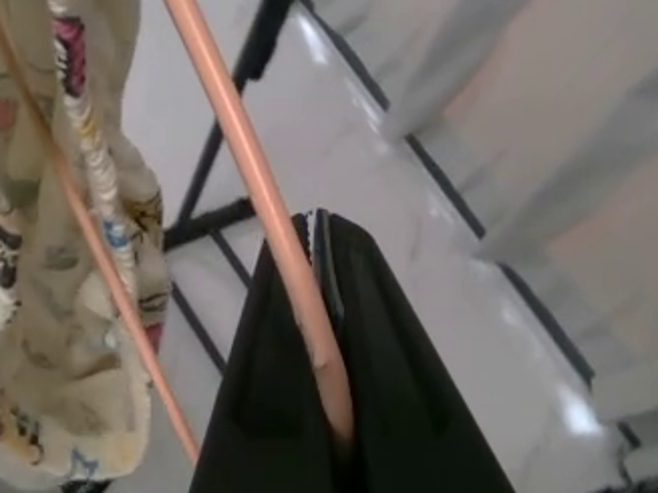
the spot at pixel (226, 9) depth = 1.68 m
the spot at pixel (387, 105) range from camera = 1.68 m
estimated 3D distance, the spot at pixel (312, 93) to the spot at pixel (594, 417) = 0.98 m
